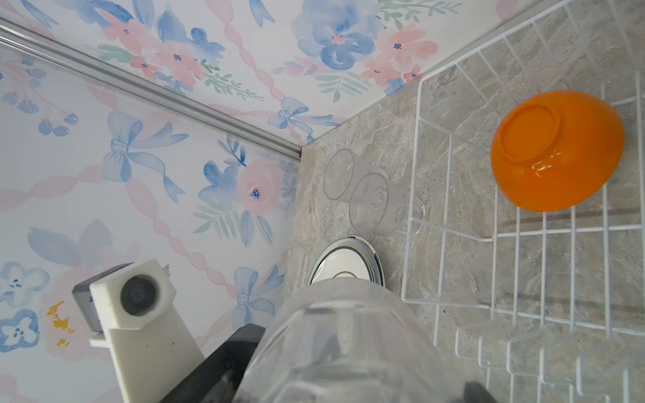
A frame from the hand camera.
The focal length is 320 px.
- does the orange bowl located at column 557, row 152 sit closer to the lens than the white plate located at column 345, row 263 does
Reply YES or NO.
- YES
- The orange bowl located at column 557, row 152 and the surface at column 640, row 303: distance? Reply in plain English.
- Close to 5.5in.
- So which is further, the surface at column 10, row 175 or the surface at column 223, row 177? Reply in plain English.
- The surface at column 223, row 177.
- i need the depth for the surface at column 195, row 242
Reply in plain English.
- The camera is 29.8in from the surface at column 195, row 242.
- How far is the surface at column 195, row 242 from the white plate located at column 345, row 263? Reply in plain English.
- Approximately 15.5in.
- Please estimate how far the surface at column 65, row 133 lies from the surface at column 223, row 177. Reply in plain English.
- They're about 11.9in apart.
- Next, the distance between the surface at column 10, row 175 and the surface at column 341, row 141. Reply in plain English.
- ~23.9in
